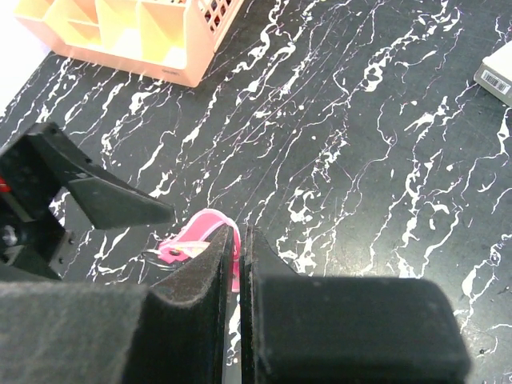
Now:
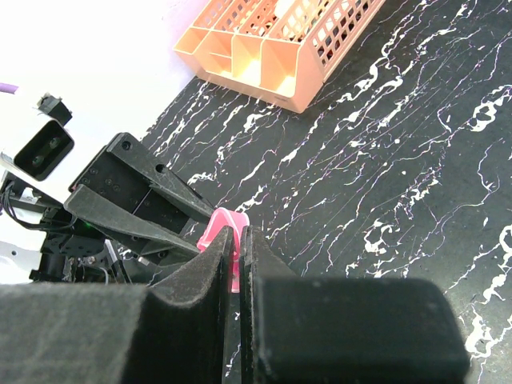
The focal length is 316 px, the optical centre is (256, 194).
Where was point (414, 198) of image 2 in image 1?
[327, 161]
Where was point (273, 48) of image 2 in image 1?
[151, 12]
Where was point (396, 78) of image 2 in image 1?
[288, 45]
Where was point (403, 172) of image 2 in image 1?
[313, 137]
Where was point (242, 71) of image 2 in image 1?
[115, 42]
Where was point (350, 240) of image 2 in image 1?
[275, 213]
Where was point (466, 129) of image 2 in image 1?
[360, 90]
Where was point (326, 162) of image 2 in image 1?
[233, 136]
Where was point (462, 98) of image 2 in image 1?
[351, 61]
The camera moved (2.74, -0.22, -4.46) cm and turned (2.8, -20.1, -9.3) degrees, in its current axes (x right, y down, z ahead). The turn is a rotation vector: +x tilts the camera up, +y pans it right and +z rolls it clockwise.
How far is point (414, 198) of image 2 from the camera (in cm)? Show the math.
Same point in image 1: (327, 161)
Lens distortion: small
With the camera's turn undone = (327, 161) rotated by (-2.8, 20.1, 9.3) degrees = (463, 196)
Shift in x = 463 - 414 = 49 px
Pixels from centre = 463 - 256 = 207 px
Depth = (focal length * move right - pixels from centre * move ahead) / shift = (316 * 2.74 - 207 * (-4.46)) / 49 = (865.84 - (-923.22)) / 49 = 1789.06 / 49 = 36.5 cm
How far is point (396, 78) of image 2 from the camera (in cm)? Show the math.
Same point in image 1: (288, 45)
Lens distortion: small
With the camera's turn undone = (288, 45) rotated by (-2.8, 20.1, 9.3) degrees = (433, 64)
Shift in x = 433 - 396 = 37 px
Pixels from centre = 433 - 256 = 177 px
Depth = (focal length * move right - pixels from centre * move ahead) / shift = (316 * 2.74 - 177 * (-4.46)) / 37 = (865.84 - (-789.42)) / 37 = 1655.26 / 37 = 44.7 cm
